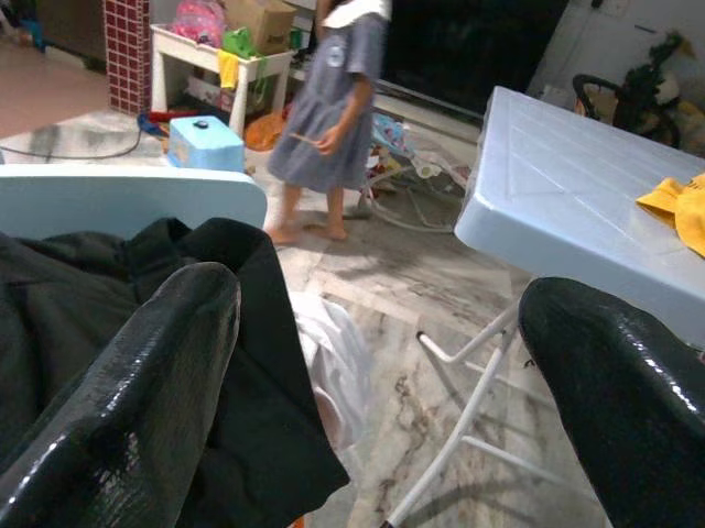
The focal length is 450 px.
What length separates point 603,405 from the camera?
7.2 centimetres

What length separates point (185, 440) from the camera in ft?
0.234

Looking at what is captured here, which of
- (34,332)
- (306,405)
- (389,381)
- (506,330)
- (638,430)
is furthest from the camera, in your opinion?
(389,381)

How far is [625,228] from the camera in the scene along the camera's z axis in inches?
17.57

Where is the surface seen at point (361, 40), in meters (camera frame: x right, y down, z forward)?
(0.008, -0.624, 1.237)

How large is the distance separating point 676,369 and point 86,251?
1.525 ft

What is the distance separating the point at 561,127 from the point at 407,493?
32.01 inches

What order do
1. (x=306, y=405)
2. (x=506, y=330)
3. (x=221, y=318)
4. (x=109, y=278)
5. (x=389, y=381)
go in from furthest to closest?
1. (x=389, y=381)
2. (x=506, y=330)
3. (x=109, y=278)
4. (x=306, y=405)
5. (x=221, y=318)

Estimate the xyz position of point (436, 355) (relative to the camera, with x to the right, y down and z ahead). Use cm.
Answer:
(23.5, 27.3, 135.9)

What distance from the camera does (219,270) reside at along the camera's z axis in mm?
94

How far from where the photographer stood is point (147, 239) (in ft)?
1.434

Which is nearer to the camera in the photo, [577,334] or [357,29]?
[577,334]

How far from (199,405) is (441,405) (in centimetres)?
121.3

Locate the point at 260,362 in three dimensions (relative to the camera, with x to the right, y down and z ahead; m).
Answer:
(-0.070, 0.070, 0.322)

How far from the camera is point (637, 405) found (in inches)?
2.57

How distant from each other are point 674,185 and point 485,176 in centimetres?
25.6

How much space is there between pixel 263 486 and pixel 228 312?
203 millimetres

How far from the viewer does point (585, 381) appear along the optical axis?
0.077 m

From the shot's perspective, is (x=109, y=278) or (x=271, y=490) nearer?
(x=271, y=490)

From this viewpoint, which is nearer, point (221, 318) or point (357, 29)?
point (221, 318)

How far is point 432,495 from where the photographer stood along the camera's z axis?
3.278 feet

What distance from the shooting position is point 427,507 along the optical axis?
0.972 m

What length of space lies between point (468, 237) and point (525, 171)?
147 millimetres
